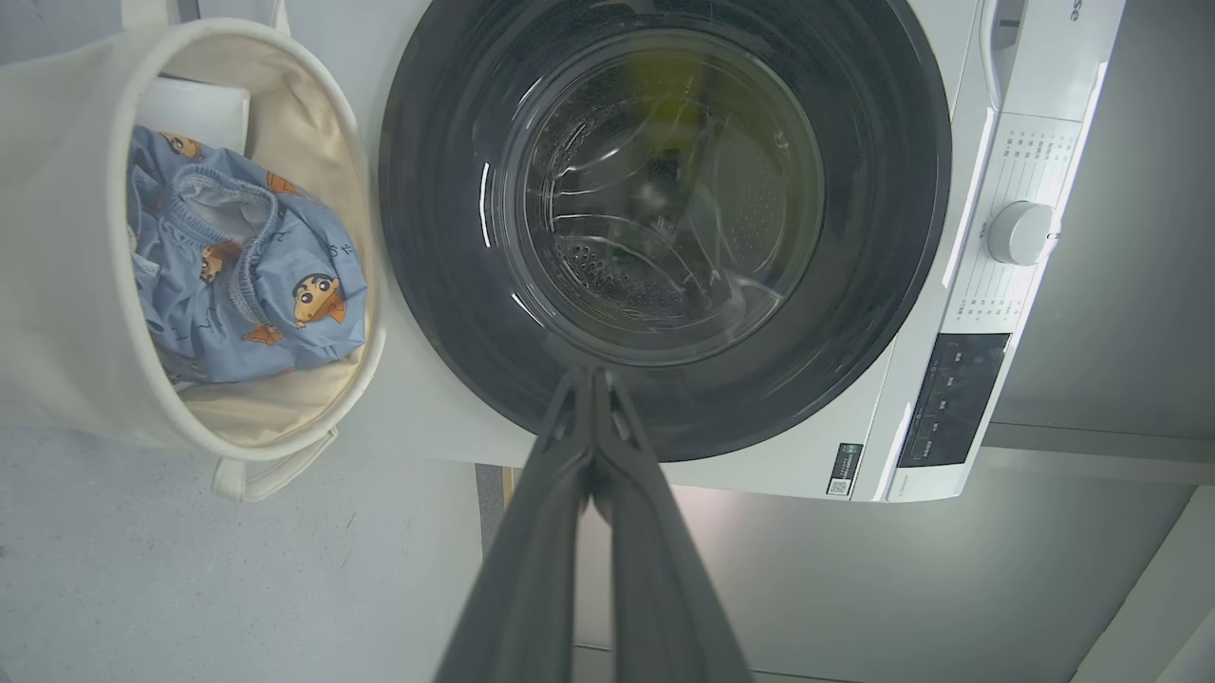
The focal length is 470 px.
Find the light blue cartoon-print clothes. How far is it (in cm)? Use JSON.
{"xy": [246, 266], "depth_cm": 32.0}
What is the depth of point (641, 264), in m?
0.479
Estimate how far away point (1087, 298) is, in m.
1.181
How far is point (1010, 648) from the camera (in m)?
1.522
